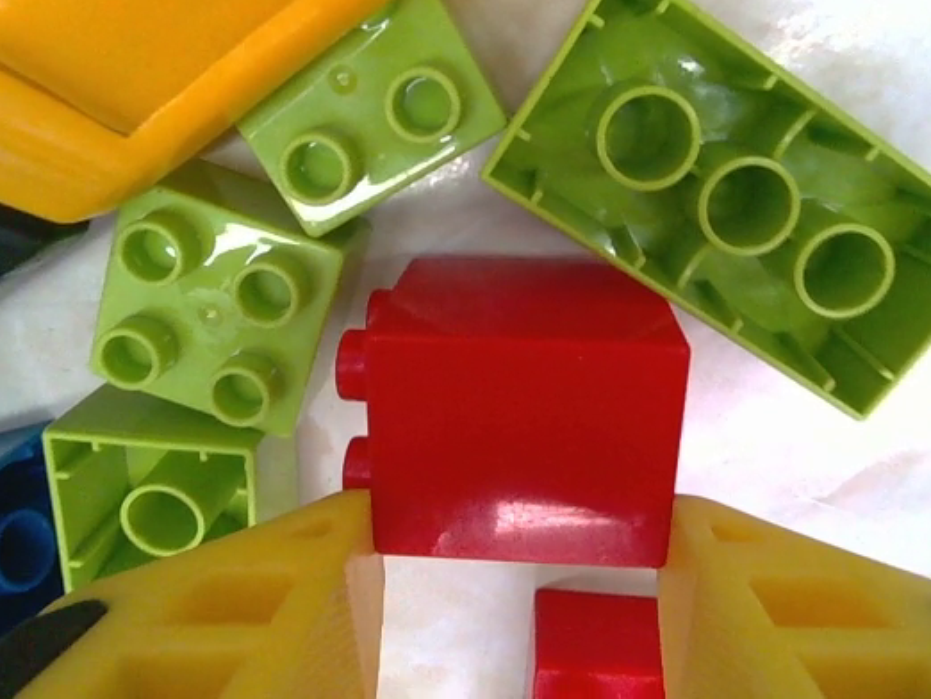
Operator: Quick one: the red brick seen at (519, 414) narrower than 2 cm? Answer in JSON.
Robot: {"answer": false}
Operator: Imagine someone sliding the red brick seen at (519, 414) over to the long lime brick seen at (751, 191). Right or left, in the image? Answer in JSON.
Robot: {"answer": "right"}
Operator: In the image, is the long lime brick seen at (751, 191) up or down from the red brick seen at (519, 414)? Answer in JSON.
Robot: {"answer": "up"}
